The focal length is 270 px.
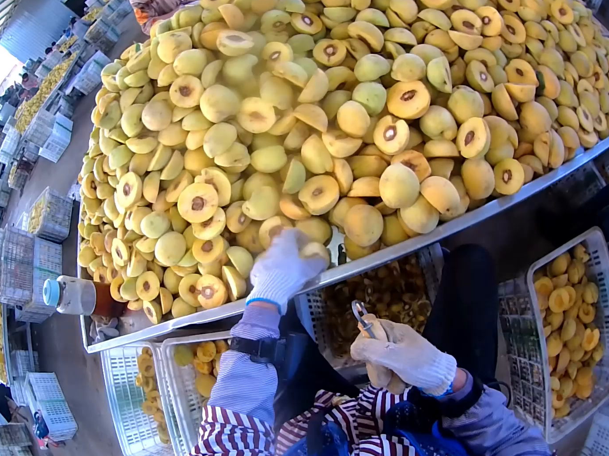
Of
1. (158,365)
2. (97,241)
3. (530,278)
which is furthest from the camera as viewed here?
(158,365)

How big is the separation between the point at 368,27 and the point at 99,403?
2071 mm

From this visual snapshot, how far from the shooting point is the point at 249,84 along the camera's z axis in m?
0.454

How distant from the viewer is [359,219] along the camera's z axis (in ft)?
1.401

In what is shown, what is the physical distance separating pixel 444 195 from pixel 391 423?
345 mm

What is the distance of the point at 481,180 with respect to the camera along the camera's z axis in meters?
0.365

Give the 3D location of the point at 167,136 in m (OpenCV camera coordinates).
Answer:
(-0.268, -0.184, 0.468)

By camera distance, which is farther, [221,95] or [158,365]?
[158,365]

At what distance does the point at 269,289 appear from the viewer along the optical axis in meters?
0.364

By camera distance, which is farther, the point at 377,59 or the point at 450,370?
the point at 377,59

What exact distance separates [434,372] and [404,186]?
0.852 feet

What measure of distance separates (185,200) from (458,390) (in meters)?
0.508

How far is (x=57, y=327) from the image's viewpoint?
1.256m

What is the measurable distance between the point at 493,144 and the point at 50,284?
0.954 metres

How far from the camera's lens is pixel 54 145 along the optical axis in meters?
1.925

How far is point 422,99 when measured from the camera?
379 mm

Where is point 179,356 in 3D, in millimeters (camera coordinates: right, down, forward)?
(-380, 394, 704)

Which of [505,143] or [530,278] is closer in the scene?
[505,143]

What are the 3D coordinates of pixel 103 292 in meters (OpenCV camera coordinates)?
(-0.582, 0.186, 0.615)

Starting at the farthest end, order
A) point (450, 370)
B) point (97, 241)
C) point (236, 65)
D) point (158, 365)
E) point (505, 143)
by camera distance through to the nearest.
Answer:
point (158, 365) → point (97, 241) → point (236, 65) → point (505, 143) → point (450, 370)

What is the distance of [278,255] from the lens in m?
0.402

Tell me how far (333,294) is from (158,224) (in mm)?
530

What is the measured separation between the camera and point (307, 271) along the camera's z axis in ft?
1.340
